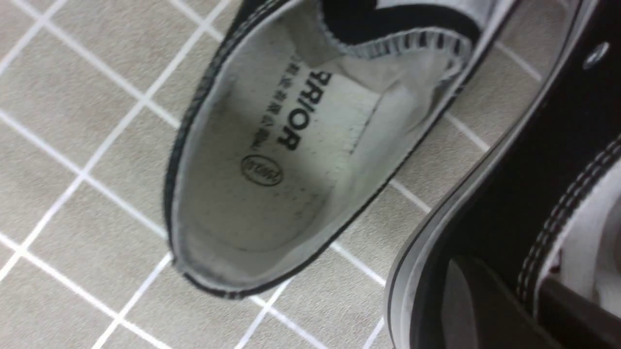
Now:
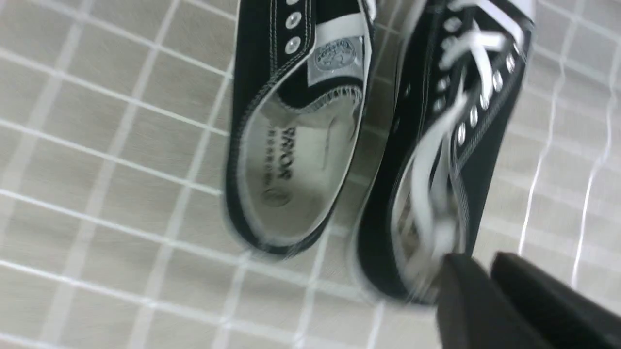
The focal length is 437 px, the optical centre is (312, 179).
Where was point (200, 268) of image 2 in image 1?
[111, 229]
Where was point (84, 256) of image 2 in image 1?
out of view
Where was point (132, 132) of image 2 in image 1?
out of view
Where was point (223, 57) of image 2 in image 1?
out of view
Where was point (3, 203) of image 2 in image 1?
out of view
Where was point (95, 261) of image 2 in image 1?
out of view
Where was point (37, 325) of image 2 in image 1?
out of view
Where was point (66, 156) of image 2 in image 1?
out of view
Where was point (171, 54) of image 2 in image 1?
out of view
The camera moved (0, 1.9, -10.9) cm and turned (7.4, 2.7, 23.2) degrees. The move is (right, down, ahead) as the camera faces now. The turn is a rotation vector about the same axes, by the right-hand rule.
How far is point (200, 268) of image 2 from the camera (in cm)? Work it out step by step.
Same point in image 1: (111, 229)
Lens distortion: small
Without the rotation = (111, 229) rotated by (-7.4, -2.7, -23.2) degrees = (128, 372)
Parallax in y = 372 - 268 = 104 px
Pixels from centre = 372 - 179 = 193 px
Depth = (focal length × move down - pixels from centre × move ahead) / parallax = (437 × 1.9 - 193 × (-10.9)) / 104 = (830.3 - (-2103.7)) / 104 = 2934 / 104 = 28.2 cm
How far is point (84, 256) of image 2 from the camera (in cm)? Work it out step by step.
Same point in image 1: out of view, so can't triangulate
Estimated depth ≈ 26.9 cm
